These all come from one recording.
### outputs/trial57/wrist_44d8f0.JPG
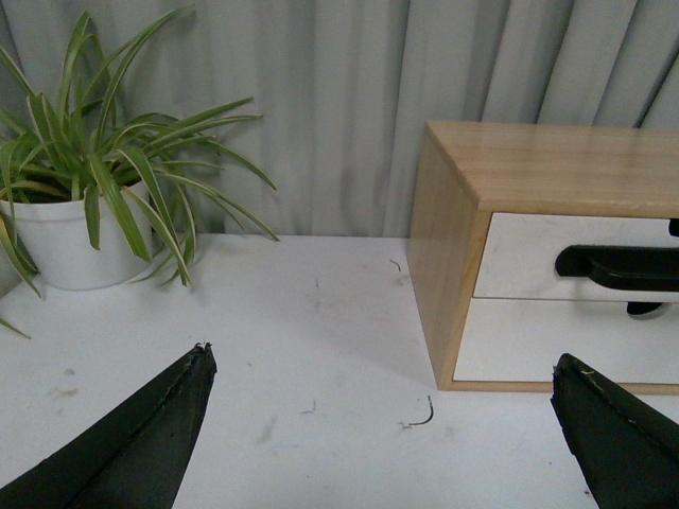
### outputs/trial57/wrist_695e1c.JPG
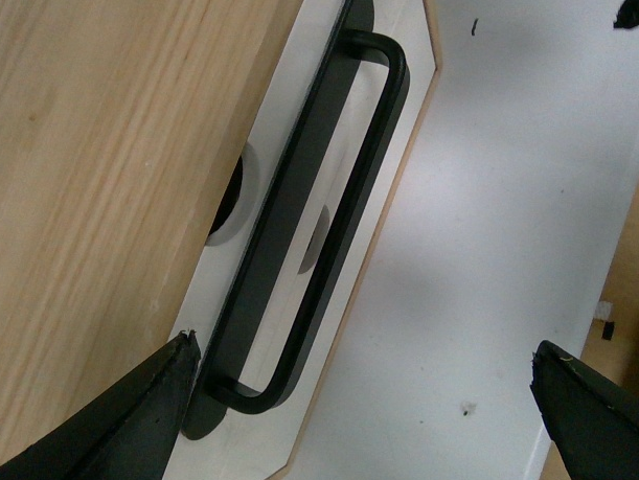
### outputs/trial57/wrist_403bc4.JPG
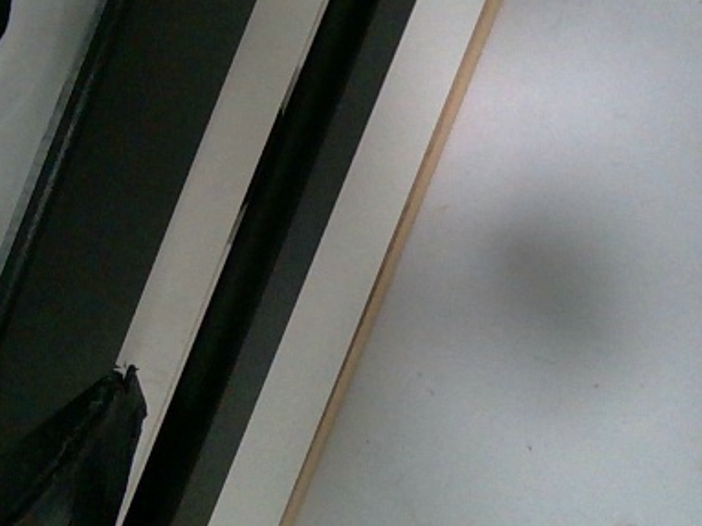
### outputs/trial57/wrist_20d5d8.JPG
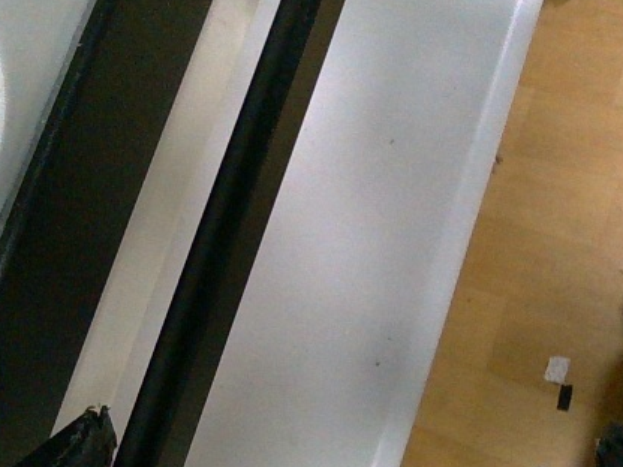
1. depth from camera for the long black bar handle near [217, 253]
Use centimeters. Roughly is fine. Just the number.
9
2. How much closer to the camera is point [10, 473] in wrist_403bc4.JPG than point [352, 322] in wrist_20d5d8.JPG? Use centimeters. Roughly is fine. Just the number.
19
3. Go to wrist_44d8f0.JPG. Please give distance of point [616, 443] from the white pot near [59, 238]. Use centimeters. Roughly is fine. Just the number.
58
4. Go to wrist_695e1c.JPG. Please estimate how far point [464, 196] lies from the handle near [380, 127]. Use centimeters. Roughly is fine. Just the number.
17
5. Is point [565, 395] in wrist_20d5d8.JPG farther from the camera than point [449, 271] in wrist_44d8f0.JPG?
Yes
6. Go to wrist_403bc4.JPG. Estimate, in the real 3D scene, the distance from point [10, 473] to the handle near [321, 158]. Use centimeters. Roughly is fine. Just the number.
6
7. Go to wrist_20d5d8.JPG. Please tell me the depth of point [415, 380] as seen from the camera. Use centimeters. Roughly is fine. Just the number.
25
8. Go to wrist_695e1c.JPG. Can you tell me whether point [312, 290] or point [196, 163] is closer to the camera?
point [196, 163]
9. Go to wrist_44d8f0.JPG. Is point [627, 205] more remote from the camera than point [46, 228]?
No
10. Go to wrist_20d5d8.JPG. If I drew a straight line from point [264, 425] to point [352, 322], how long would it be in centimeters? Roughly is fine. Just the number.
6
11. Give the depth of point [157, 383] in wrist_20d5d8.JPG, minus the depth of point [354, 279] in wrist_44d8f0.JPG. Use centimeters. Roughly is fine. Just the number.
-52
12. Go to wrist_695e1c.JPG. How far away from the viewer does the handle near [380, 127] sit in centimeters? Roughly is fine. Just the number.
18
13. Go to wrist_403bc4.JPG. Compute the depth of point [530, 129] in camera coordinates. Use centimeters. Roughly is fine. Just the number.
26
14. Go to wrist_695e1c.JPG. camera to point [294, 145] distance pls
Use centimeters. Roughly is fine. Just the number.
17
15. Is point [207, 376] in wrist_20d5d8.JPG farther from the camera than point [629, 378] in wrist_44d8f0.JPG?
No
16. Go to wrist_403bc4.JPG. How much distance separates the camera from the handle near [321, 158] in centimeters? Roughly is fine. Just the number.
11
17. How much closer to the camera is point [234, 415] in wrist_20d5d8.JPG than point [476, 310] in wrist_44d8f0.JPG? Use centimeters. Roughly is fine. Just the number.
11
